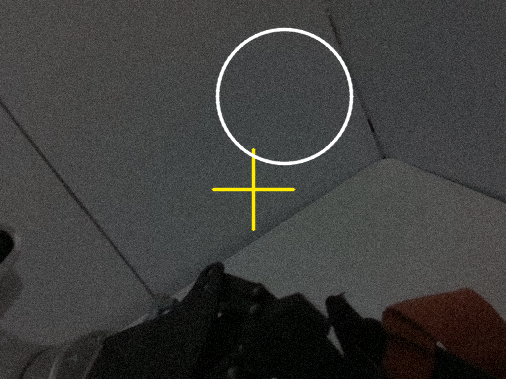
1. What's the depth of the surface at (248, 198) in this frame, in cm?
The scene depth at the surface at (248, 198) is 67.9 cm.
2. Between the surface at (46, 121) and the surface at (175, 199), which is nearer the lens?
Between the surface at (175, 199) and the surface at (46, 121), the one more in the foreground is the surface at (46, 121).
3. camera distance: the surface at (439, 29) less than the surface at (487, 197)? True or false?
true
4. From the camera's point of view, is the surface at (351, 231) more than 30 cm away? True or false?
true
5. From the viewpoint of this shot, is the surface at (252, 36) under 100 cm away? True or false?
true
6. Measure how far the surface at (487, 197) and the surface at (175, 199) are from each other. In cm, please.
The distance from the surface at (487, 197) to the surface at (175, 199) is 38.1 cm.
